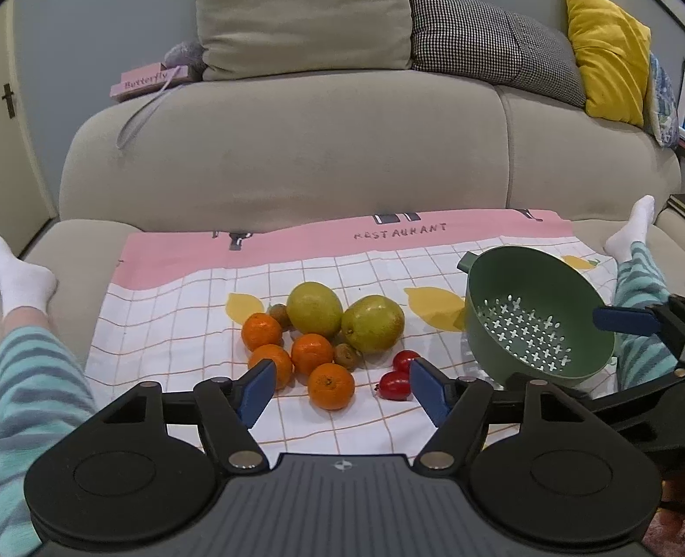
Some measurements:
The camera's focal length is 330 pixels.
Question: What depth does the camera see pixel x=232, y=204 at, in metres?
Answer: Looks like 0.548 m.

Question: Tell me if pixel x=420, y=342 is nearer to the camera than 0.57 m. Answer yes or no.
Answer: yes

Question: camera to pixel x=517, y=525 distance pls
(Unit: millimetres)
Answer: Maybe 37 mm.

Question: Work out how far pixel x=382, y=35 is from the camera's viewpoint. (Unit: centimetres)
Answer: 50.0 cm.

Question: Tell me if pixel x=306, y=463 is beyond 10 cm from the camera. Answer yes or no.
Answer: no

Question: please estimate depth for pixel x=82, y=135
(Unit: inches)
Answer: 18.4 in.

